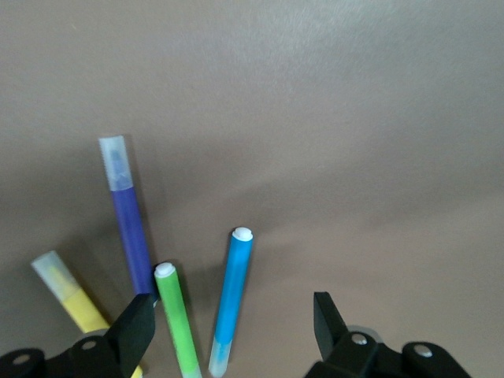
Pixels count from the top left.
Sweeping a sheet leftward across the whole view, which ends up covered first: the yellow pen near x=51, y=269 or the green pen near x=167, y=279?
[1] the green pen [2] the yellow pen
1
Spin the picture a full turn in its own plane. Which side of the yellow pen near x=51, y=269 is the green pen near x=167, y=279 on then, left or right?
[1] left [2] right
2
